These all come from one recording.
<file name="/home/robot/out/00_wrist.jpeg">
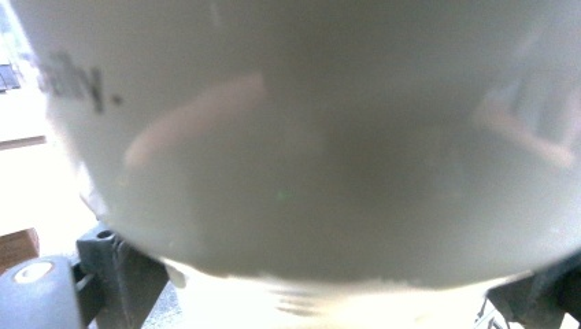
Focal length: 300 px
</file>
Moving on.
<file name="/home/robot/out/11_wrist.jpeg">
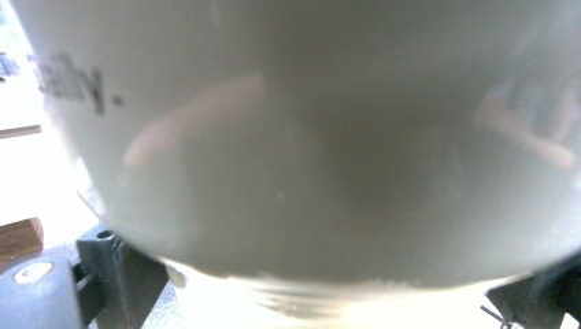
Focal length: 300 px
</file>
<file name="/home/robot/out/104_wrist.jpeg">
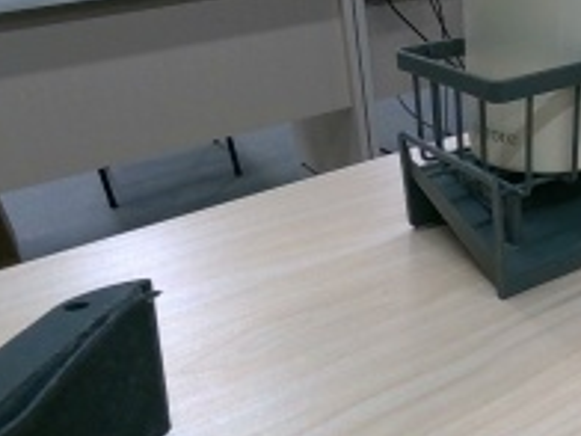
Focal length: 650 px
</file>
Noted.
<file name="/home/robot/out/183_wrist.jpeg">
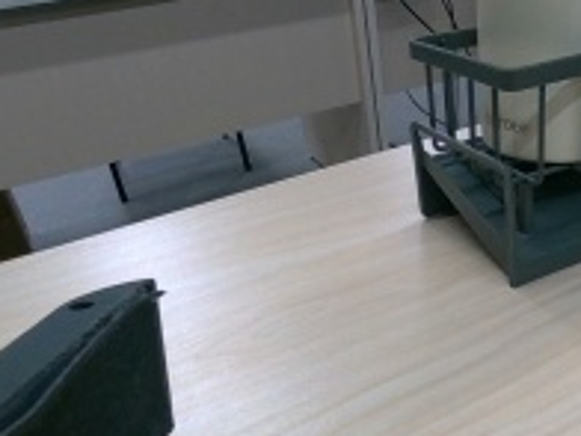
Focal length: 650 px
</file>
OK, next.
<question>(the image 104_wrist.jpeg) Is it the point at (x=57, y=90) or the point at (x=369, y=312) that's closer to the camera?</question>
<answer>point at (x=369, y=312)</answer>
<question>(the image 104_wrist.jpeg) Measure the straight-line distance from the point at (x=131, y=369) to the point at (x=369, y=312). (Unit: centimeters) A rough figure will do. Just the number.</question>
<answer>23</answer>
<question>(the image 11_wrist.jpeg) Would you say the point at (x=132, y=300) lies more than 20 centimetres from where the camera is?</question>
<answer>no</answer>
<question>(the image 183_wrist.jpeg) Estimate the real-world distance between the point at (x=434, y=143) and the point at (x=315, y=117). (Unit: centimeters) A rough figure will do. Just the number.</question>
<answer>184</answer>
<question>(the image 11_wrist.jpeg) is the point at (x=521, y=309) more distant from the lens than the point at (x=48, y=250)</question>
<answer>no</answer>
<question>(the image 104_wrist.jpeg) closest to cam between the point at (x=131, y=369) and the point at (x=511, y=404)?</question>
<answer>point at (x=131, y=369)</answer>
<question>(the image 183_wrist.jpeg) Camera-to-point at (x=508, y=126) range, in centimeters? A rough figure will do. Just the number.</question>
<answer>30</answer>
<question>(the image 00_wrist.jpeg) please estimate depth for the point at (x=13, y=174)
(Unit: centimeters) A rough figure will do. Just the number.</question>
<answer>108</answer>
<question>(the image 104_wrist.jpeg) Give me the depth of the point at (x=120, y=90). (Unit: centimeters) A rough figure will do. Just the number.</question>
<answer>153</answer>
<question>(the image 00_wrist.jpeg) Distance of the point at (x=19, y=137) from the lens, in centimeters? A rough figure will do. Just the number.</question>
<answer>103</answer>
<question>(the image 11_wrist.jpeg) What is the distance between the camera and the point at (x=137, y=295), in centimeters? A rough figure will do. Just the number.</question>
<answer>8</answer>
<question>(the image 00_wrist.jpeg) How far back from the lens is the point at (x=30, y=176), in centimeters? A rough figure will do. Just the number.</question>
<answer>111</answer>
